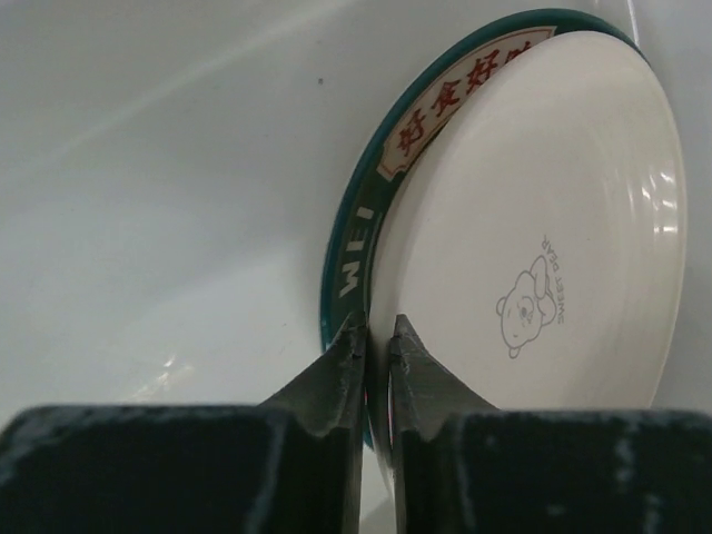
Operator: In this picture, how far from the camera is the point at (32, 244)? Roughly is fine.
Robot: Approximately 13 cm.
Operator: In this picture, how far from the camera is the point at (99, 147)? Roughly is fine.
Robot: Approximately 13 cm.
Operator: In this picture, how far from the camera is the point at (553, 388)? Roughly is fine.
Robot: Approximately 21 cm.
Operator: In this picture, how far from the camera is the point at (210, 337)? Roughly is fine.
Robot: Approximately 17 cm.
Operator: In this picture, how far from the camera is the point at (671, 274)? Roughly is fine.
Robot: Approximately 22 cm.
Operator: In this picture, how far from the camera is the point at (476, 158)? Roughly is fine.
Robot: Approximately 16 cm.
